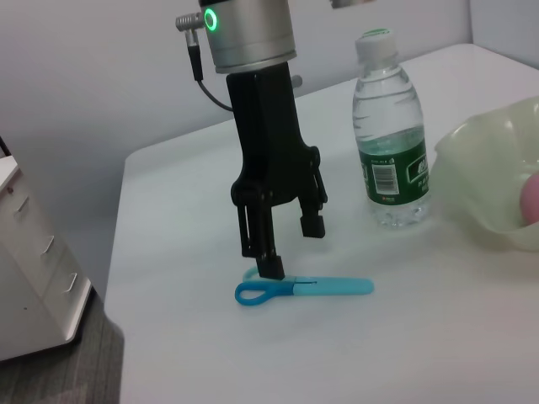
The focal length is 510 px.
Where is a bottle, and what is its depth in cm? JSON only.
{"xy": [388, 151], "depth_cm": 44.3}
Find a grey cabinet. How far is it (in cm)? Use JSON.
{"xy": [33, 270], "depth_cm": 152.6}
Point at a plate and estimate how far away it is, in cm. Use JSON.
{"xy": [493, 182], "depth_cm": 49.2}
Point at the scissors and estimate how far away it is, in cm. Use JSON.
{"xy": [302, 289], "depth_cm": 44.1}
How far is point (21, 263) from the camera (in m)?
1.477
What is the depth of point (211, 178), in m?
0.679
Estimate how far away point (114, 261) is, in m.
0.569
